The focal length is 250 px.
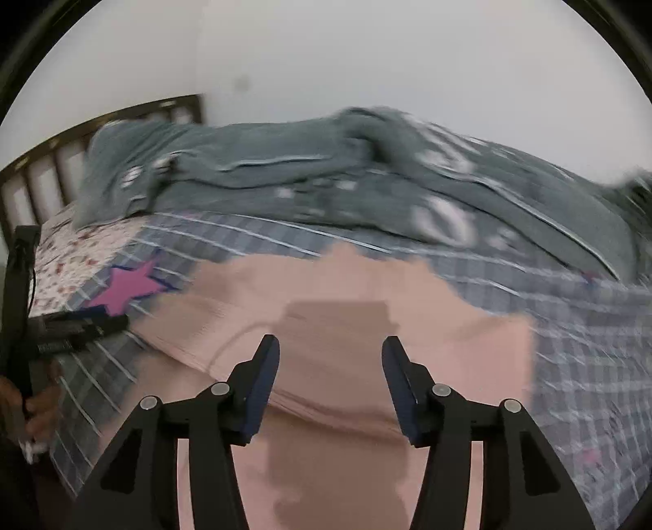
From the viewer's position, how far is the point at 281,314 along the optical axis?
0.254 meters

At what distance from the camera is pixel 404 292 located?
0.276 meters

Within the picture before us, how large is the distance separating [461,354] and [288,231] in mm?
291

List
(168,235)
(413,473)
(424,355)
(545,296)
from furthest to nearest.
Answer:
1. (168,235)
2. (545,296)
3. (424,355)
4. (413,473)

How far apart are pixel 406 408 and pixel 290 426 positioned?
123 mm

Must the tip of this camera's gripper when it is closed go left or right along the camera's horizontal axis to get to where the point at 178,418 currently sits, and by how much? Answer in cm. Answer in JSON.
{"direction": "left", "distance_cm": 4.9}

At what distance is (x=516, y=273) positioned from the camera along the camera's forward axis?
0.285 meters

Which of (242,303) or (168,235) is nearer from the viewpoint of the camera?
(242,303)

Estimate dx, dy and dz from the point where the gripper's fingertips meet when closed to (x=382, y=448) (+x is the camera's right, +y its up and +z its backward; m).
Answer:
(0.036, -0.086, -0.019)

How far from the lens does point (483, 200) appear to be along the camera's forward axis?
0.314 metres

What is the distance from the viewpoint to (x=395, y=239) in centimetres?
36.5

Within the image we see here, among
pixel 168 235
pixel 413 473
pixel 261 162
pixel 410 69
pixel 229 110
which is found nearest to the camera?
pixel 413 473

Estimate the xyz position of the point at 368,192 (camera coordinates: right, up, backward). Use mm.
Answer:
(58, 130, -361)

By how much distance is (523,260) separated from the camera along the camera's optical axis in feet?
0.958

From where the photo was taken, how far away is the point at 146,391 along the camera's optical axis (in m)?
0.165

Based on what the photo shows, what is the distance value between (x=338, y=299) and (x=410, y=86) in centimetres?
66.0

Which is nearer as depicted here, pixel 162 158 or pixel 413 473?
pixel 413 473

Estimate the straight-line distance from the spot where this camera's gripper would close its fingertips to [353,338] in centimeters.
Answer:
10.8

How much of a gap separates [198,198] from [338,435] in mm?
483

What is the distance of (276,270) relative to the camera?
31.2 cm

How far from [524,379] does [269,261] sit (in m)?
0.333

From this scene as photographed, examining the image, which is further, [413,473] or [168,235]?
[168,235]

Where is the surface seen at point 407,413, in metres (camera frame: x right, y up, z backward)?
(0.025, -0.044, -0.071)

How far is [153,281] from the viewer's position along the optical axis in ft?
0.978

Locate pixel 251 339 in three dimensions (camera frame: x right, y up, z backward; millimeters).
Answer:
(-74, -57, -222)

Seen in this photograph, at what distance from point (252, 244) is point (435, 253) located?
26.3cm

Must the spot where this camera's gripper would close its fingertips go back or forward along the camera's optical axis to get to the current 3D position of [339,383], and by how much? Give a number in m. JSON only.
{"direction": "forward", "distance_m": 0.062}
